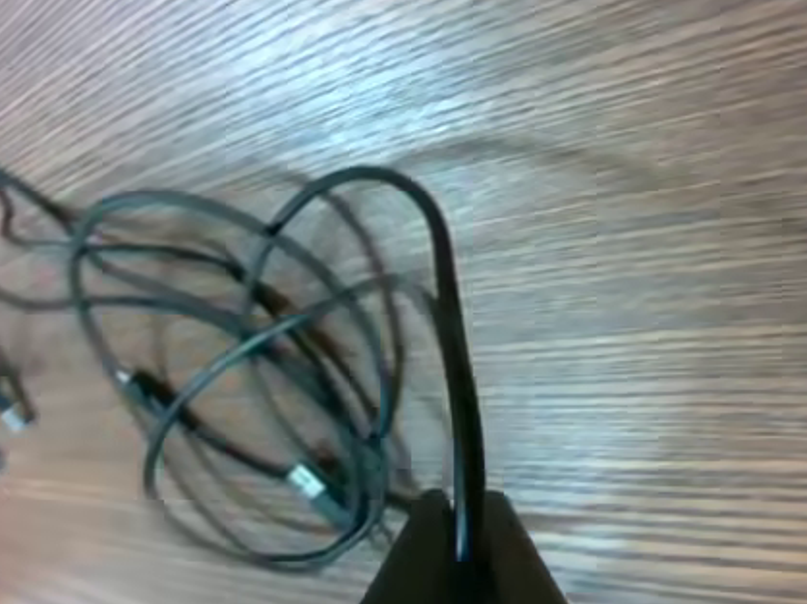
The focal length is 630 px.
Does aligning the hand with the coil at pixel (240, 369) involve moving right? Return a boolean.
False
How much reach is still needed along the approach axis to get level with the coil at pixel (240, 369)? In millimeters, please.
About 123 millimeters
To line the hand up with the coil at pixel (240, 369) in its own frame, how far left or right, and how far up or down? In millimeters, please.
Left by 83 millimeters and down by 50 millimeters
